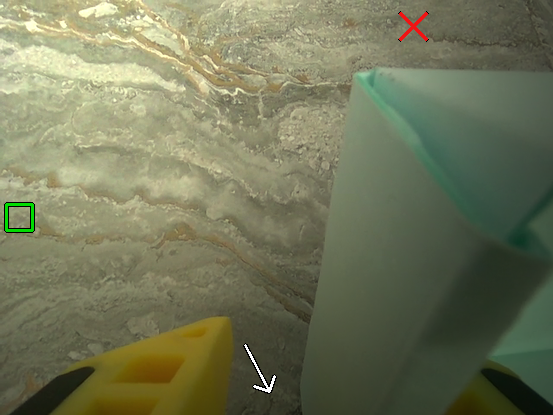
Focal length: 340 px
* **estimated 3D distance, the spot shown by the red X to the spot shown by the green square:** 0.207 m.
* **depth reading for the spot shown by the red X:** 0.186 m.
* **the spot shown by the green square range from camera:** 0.118 m.
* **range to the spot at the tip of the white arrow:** 0.112 m.
